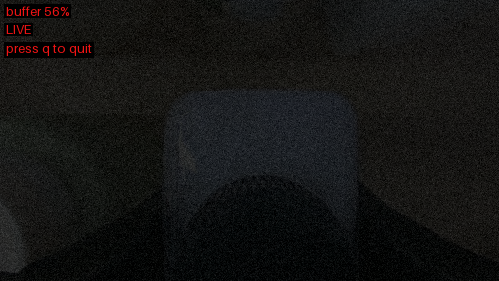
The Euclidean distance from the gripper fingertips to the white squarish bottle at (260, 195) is 6.2 centimeters.
